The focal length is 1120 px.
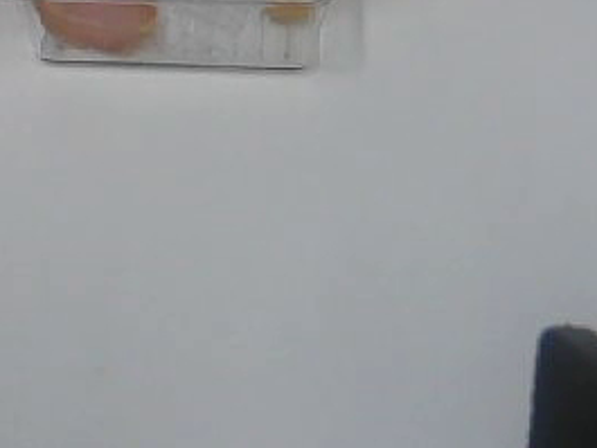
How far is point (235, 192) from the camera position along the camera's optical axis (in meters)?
0.44

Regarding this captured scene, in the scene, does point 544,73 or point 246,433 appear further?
point 544,73

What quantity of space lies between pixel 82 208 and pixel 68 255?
0.073 feet

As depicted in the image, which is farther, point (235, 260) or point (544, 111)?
point (544, 111)

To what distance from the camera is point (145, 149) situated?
1.466 feet

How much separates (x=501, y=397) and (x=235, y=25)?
0.18 meters

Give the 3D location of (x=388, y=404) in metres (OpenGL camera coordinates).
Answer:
(0.029, -0.059, -0.387)

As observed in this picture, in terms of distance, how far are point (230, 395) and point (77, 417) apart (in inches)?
2.04

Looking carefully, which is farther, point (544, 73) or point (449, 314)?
point (544, 73)

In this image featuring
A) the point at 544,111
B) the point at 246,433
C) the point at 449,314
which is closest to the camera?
the point at 246,433

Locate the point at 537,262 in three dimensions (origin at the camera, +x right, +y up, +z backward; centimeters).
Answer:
(8.5, -1.3, -42.3)

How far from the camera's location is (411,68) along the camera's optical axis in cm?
47.8

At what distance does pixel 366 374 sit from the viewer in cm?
39.3

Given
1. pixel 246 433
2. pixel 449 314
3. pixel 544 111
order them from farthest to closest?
1. pixel 544 111
2. pixel 449 314
3. pixel 246 433

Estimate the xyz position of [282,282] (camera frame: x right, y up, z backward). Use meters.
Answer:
(-0.006, -0.021, -0.413)

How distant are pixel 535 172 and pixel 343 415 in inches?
5.10

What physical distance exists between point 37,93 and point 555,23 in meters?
0.23

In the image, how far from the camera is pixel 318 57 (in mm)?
477

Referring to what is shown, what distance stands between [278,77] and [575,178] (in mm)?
124

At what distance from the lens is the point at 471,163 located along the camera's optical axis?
44.9 centimetres

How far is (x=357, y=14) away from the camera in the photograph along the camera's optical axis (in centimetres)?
49.6

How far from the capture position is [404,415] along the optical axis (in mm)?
385

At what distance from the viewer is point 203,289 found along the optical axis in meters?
0.41
